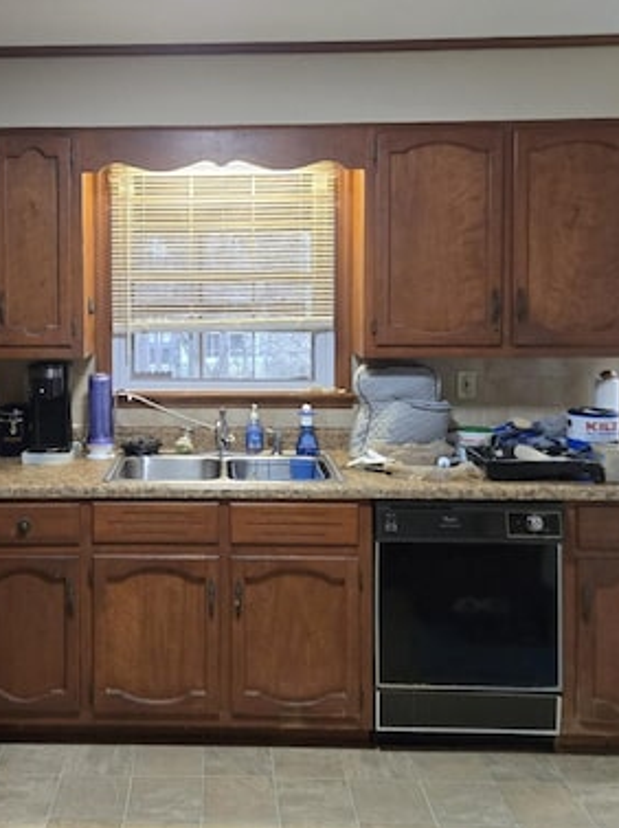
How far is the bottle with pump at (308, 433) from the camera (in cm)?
360.4
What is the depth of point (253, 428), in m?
3.65
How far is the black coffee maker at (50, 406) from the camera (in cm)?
355.5
